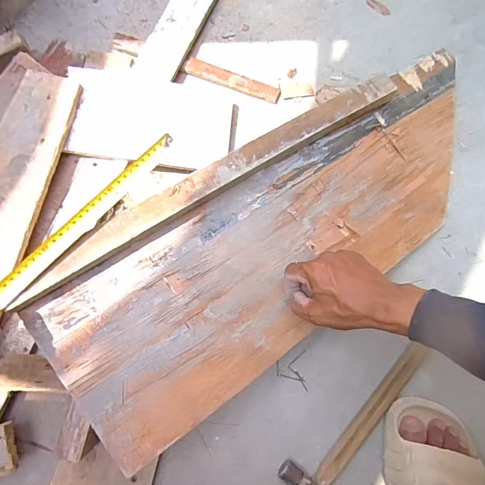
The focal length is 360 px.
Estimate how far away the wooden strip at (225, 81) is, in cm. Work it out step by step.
Edge pixels: (183, 63), (280, 97)
Actual size ~ 18.8 cm
Size in the image = sqrt((280 - 183)**2 + (97 - 63)**2) = 103 px
Depth = focal length * actual size / size in the image = 360 * 18.8 / 103 = 65.7 cm
